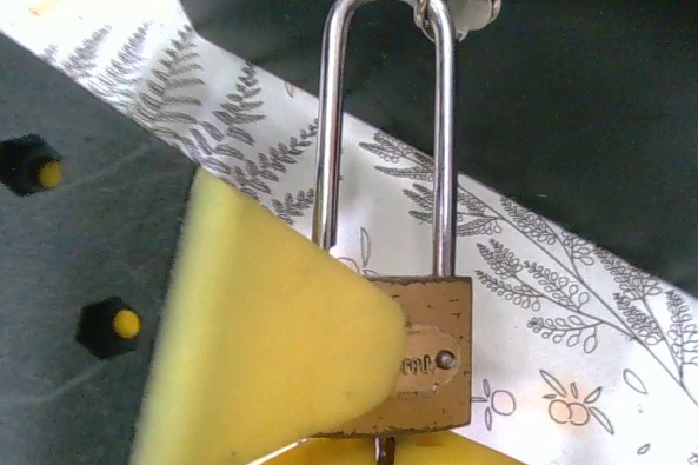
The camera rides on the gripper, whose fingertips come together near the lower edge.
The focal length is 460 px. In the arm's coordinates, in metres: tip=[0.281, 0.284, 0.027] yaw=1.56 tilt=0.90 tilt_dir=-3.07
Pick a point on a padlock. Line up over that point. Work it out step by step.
Padlock: at (430, 400)
Spot straight below the gripper: (385, 443)
Gap right in the picture ≈ 0.009 m
Gap up in the picture ≈ 0.004 m
Picture right, in the arm's axes = (cos(yaw), sin(yaw)) = (cos(1.56), sin(1.56)) = (0.011, 1.000)
Picture up, in the arm's axes = (-sin(yaw), cos(yaw)) = (-1.000, 0.011)
Move = gap right × picture right + gap up × picture up = 0.009 × (0.011, 1.000) + 0.004 × (-1.000, 0.011) = (-0.004, 0.009) m
Goal = tip + move = (0.281, 0.284) + (-0.004, 0.009) = (0.277, 0.293) m
Length of the move = √((-0.004)² + 0.009²) = 0.010 m
Lined up before the move (within 0.02 m)? 0.010 < 0.02, so yes
